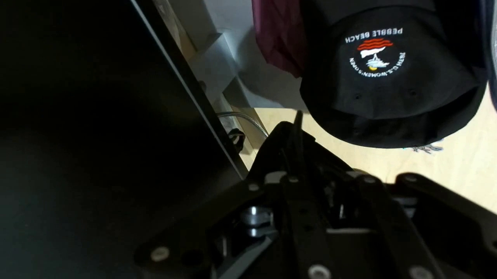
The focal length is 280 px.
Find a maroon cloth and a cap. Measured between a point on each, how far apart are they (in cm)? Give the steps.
Maroon cloth: pixel (280, 34), depth ≈ 38.3 cm
Cap: pixel (392, 87), depth ≈ 30.1 cm
Gap across the image ≈ 14.0 cm
Depth gap = 38.3 - 30.1 = 8.2 cm
Distance = sqrt(gap across the image^2 + depth gap^2) = sqrt(14.0^2 + 8.2^2) = 16.2 cm
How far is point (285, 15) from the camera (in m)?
0.360
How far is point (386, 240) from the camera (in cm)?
8.1
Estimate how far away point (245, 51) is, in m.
0.446
